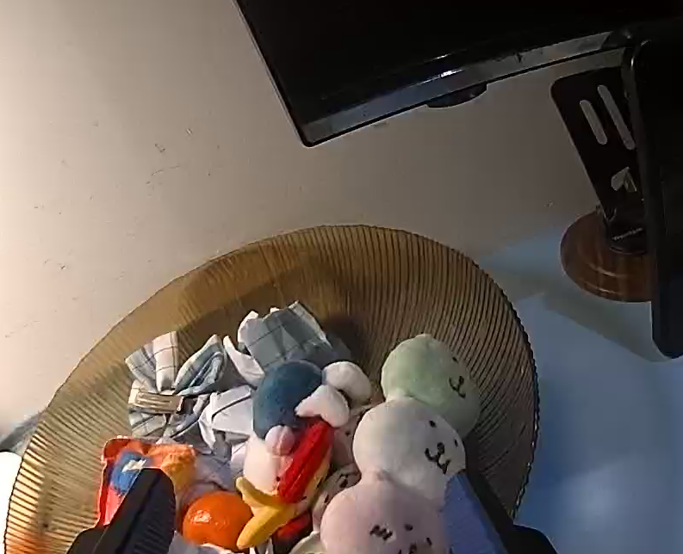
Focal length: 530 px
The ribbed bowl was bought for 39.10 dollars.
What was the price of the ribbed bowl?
The ribbed bowl cost 39.10 dollars.

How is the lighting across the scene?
Uneven, warm on the left and dimmer on the right

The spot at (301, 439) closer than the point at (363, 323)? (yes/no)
yes

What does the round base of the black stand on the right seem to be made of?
Brown wood

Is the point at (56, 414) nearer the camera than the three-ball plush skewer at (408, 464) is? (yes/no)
no

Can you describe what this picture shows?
A ribbed, see-through amber bowl holding soft toys, checked fabric and a round orange item sits on a pale surface, with a black screen and a stand behind it and dark gripper fingers at the bottom edge.

